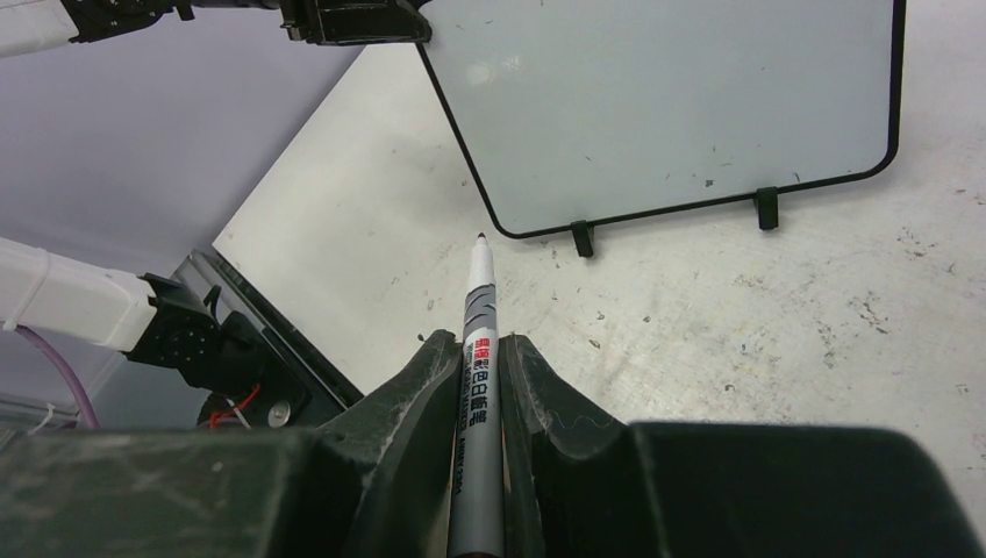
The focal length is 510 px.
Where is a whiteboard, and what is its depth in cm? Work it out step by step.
Pixel: (638, 107)
Endpoints: (450, 118), (898, 118)
Span in the image = 898 - 450 = 448 px
Physical span ≈ 31.0 cm
Distance = focal length × physical span / span in the image = 510 × 31.0 / 448 = 35.3 cm
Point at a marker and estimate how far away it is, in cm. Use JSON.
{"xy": [477, 473], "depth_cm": 9.6}
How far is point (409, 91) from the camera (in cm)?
68.1
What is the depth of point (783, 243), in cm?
37.1
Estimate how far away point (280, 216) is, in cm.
69.2
